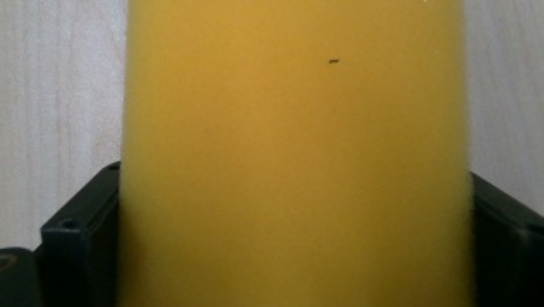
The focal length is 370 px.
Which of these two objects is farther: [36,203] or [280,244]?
[36,203]

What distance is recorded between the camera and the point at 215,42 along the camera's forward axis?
0.226 feet

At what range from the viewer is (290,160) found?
69mm

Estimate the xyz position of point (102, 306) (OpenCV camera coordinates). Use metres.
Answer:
(-0.032, 0.029, 0.068)

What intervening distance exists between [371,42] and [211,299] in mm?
56

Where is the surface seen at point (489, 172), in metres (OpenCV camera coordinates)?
(0.062, 0.005, 0.112)

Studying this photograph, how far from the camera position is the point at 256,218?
69mm

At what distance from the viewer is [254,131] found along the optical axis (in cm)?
6.9

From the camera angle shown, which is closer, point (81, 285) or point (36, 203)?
point (81, 285)

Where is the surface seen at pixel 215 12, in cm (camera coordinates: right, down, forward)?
(-1.1, -2.6, 6.9)

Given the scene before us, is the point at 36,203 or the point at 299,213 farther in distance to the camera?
the point at 36,203

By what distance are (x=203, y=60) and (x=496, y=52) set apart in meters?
0.092

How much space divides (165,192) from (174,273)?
0.015m

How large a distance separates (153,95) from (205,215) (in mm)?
24

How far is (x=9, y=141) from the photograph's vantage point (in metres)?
0.105

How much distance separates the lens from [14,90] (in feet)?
0.349

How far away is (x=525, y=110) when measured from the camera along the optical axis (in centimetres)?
11.4

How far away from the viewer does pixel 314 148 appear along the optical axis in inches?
2.74

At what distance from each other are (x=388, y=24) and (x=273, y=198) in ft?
0.128

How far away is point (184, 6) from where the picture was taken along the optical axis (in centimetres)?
6.9
